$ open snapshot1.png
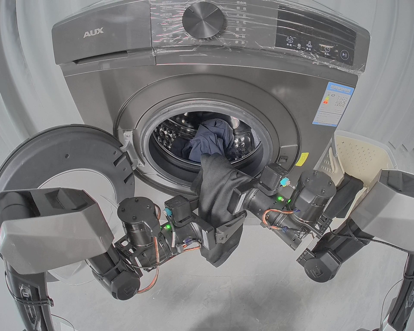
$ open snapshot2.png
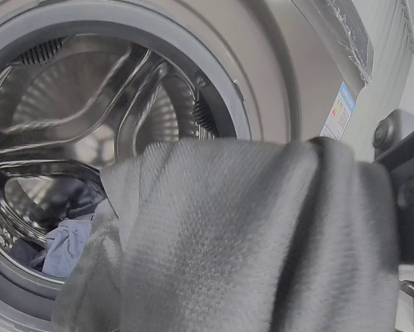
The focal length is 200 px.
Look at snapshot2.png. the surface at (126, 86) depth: 40 centimeters
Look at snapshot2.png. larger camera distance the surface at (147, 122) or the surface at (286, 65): The surface at (147, 122)
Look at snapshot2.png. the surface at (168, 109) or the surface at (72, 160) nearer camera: The surface at (72, 160)
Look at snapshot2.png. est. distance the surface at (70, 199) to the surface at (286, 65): 51 centimeters
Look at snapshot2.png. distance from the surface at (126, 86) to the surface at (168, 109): 11 centimeters
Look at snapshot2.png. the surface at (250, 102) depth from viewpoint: 21 centimeters
